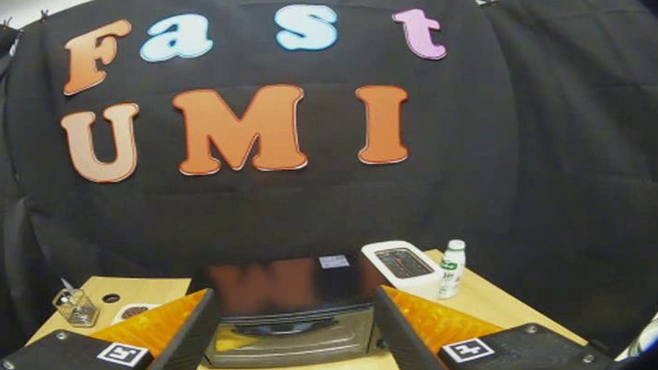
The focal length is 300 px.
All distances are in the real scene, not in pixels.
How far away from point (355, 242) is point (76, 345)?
0.896 metres

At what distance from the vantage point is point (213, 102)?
30.25 inches

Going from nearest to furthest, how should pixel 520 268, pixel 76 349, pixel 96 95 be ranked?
pixel 76 349 → pixel 96 95 → pixel 520 268

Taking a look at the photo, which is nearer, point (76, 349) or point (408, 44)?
point (76, 349)

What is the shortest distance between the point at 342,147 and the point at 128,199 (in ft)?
2.226

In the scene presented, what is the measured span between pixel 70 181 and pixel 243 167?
0.597 m

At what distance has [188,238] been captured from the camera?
0.825m

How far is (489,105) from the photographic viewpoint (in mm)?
935

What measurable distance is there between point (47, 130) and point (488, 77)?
5.069 ft

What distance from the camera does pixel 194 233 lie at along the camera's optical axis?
827mm

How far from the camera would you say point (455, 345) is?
3.20 inches

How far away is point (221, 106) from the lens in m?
0.776

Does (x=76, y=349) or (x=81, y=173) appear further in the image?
(x=81, y=173)

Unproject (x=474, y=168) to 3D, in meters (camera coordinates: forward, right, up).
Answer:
(0.957, 0.509, 0.067)

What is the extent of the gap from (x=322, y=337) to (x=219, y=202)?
0.538 m

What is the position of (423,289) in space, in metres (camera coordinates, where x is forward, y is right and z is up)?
(0.517, 0.183, -0.223)

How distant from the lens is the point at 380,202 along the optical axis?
91.8cm

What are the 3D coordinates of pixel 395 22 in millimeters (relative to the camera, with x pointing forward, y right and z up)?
(833, 232, 606)

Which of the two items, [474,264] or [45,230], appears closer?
[45,230]

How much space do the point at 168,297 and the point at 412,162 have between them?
33.52 inches

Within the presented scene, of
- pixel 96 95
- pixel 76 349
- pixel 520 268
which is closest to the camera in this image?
pixel 76 349

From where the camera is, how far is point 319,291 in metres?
0.449

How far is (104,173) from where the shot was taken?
0.732 m
